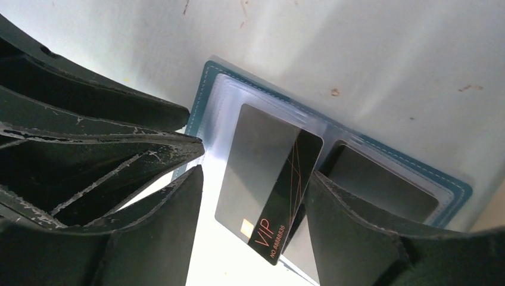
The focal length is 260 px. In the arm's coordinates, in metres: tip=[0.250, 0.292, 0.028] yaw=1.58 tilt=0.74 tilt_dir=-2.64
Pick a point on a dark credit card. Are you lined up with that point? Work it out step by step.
Dark credit card: pixel (267, 241)
Going straight down, the gripper lands at: (255, 169)
Gap right in the image ≈ 0.011 m
Gap up in the image ≈ -0.044 m
Image right, in the arm's axes = (cos(yaw), sin(yaw)) = (cos(1.58), sin(1.58)) = (-0.009, 1.000)
Image up, in the arm's axes = (-sin(yaw), cos(yaw)) = (-1.000, -0.009)
Move = gap right × image right + gap up × image up = 0.011 × (-0.009, 1.000) + (-0.044) × (-1.000, -0.009) = (0.044, 0.011) m
New position = tip + move = (0.250, 0.292) + (0.044, 0.011) = (0.294, 0.303) m
Length of the move = √(0.044² + 0.011²) = 0.045 m
Lined up (within 0.02 m)? 0.045 ≥ 0.02, so no
